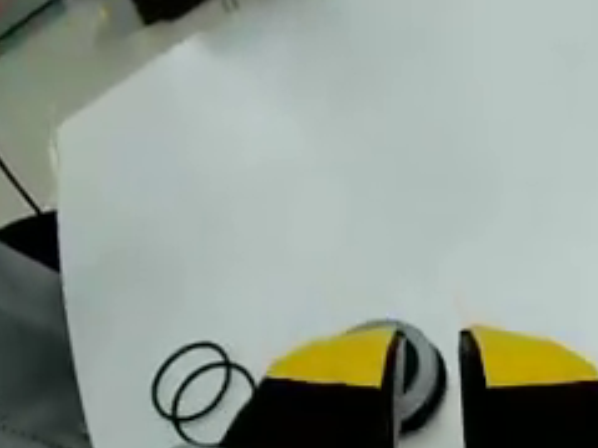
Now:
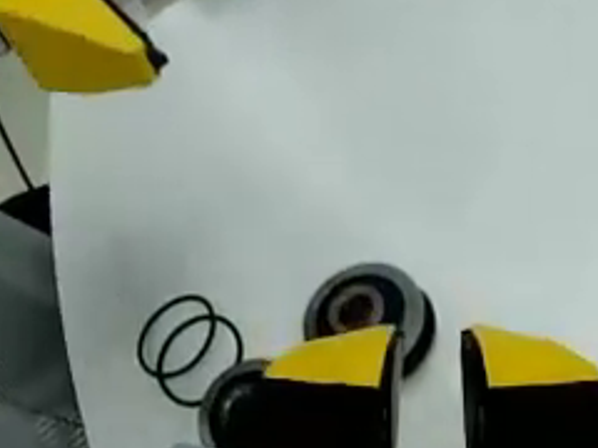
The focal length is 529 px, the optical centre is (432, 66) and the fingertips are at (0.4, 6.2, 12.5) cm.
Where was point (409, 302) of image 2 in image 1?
[423, 359]
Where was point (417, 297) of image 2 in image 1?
[430, 353]
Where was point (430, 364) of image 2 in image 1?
[441, 416]
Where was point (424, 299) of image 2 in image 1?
[436, 355]
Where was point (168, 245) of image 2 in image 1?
[176, 283]
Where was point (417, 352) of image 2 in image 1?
[428, 406]
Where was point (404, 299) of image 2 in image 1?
[418, 356]
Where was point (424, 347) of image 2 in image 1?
[435, 401]
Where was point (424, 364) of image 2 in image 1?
[435, 417]
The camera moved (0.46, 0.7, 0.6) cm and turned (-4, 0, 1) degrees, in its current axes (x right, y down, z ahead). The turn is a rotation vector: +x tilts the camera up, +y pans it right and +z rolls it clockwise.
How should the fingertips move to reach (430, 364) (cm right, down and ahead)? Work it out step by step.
In image 1: (441, 416)
Lens distortion: too large to triangulate
Depth by eye: about 15.3 cm
Right of the camera: about -0.1 cm
Down from the camera: about 9.7 cm
Offset = (right, down, depth) - fingertips = (-0.1, 9.7, 15.3) - (0.4, 6.2, 12.5) = (-0.5, 3.5, 2.8) cm
Between the fingers? no
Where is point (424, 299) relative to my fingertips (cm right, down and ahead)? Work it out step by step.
In image 1: (436, 355)
Lens distortion: too large to triangulate
Depth by eye: about 15.7 cm
Right of the camera: about -0.3 cm
Down from the camera: about 7.4 cm
Offset = (right, down, depth) - fingertips = (-0.3, 7.4, 15.7) - (0.4, 6.2, 12.5) = (-0.7, 1.2, 3.2) cm
Between the fingers? no
